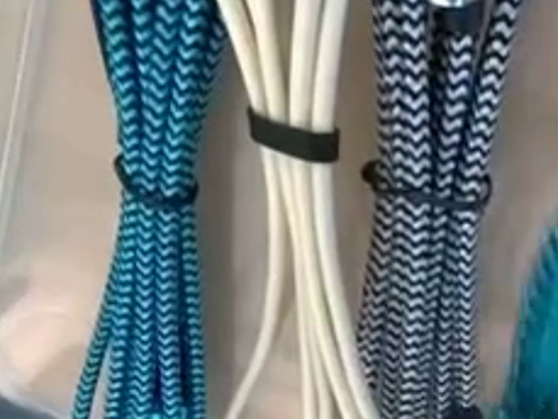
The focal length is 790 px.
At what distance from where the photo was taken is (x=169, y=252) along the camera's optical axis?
0.508ft

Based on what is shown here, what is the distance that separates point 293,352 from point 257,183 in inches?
1.50

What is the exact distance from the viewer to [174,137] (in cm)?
14.2

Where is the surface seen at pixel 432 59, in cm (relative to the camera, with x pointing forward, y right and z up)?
(11.9, 2.3, 2.3)

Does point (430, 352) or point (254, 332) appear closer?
point (430, 352)

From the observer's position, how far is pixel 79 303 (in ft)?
0.614

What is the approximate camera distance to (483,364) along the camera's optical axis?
162 millimetres

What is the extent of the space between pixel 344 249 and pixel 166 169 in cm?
3.5

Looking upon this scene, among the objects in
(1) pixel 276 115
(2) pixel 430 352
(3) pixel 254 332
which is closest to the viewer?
(1) pixel 276 115

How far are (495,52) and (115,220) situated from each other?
3.52 inches

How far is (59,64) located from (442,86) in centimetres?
7.5

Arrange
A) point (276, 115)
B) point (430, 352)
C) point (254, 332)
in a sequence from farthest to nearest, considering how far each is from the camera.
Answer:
1. point (254, 332)
2. point (430, 352)
3. point (276, 115)

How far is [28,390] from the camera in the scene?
205 millimetres

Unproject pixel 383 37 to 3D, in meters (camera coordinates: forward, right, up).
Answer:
(0.120, 0.016, 0.025)

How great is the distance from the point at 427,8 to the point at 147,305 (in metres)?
0.081

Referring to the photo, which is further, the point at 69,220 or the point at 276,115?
the point at 69,220

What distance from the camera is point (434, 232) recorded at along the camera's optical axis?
5.25 inches

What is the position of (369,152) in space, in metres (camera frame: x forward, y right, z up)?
(0.141, 0.016, 0.010)

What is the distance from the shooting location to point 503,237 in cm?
15.1

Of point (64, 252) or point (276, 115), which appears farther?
point (64, 252)

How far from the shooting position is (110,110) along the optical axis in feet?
0.529

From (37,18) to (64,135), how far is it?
0.022 m

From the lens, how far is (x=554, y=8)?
0.423ft
